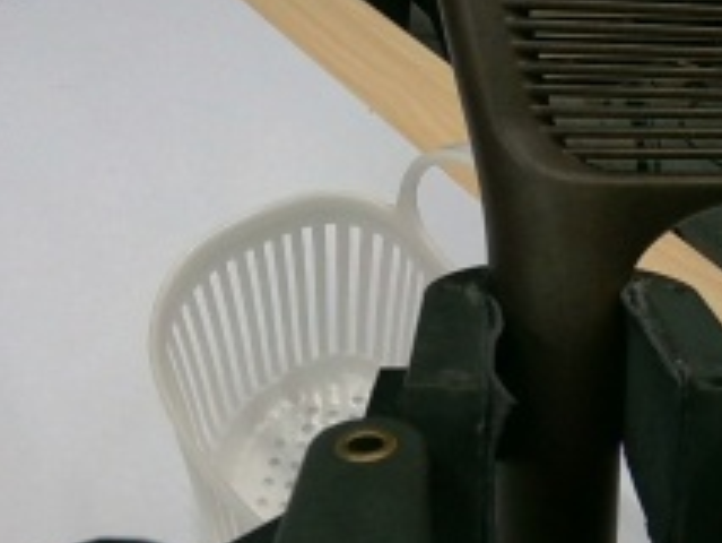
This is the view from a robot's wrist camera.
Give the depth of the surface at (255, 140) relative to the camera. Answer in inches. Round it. 16 inches
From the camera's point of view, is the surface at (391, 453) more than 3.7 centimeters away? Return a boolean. true
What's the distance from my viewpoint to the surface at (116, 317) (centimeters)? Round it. 33 centimeters
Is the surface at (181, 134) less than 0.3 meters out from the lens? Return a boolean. false
